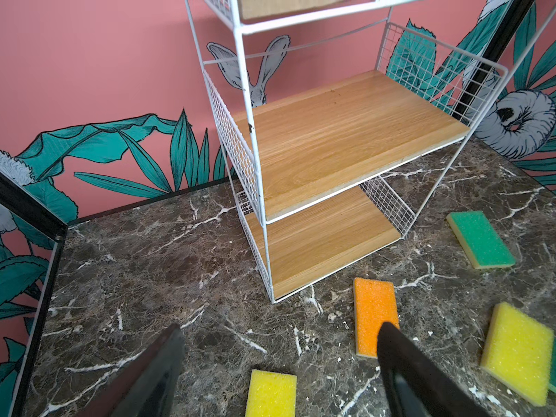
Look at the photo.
The yellow sponge at x=520, y=341: how long?
[A] 24.2 centimetres
[B] 11.4 centimetres
[C] 51.3 centimetres
[B] 11.4 centimetres

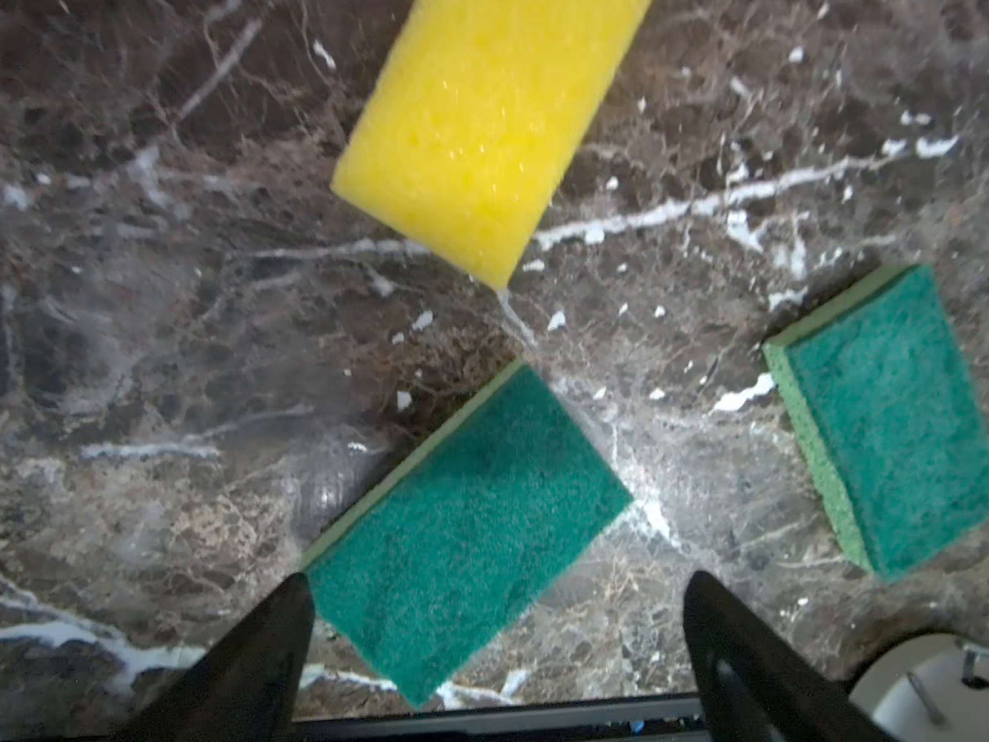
The green rectangular sponge at x=865, y=363: how long?
[A] 11.7 centimetres
[B] 3.0 centimetres
[C] 6.0 centimetres
[A] 11.7 centimetres

